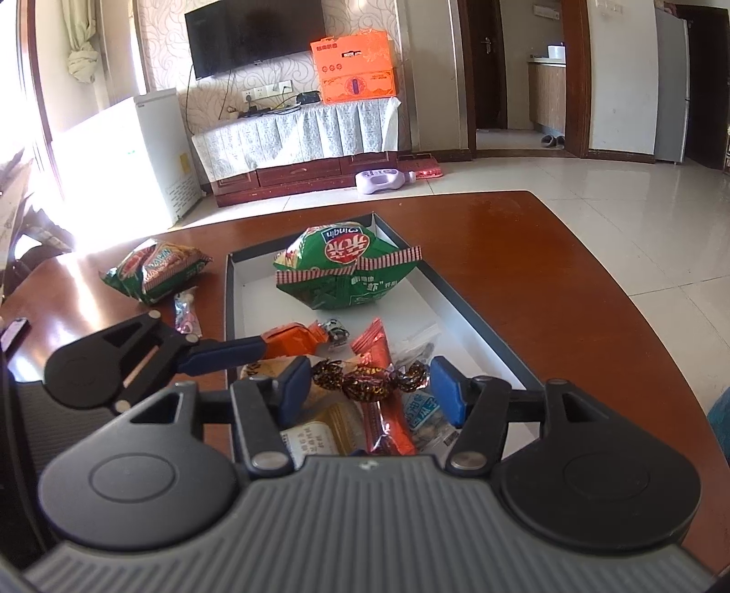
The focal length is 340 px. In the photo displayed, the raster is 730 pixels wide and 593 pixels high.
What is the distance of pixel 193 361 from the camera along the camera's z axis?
163 mm

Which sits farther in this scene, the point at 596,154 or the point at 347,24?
the point at 596,154

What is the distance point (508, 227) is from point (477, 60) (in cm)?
337.1

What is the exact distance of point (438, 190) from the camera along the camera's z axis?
1733 millimetres

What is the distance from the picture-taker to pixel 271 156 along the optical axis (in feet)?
5.94

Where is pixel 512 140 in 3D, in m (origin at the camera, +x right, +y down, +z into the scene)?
(1.256, -1.230, 2.638)

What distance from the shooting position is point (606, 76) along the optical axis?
5.740 feet

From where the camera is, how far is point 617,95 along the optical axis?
1.82 meters

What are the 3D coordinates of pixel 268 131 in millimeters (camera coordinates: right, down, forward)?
(-578, -833, 1714)

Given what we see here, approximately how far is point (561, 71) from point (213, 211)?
3028 millimetres

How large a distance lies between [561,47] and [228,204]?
9.993 feet

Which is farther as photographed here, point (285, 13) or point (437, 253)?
point (285, 13)

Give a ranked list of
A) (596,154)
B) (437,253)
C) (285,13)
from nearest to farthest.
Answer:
(437,253) < (285,13) < (596,154)

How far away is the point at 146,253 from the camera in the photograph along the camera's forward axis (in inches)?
13.18

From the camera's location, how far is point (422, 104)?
1.98 meters

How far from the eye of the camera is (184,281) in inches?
14.54

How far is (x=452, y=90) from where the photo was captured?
1.92m

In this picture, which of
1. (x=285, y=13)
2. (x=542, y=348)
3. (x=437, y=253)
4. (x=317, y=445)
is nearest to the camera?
(x=317, y=445)

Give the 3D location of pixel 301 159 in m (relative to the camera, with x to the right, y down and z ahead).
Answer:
(-0.398, -0.684, 1.830)

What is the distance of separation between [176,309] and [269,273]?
116 mm

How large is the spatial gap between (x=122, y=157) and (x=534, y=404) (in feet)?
7.24

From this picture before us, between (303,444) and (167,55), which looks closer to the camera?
(303,444)

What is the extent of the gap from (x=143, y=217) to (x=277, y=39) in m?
1.40
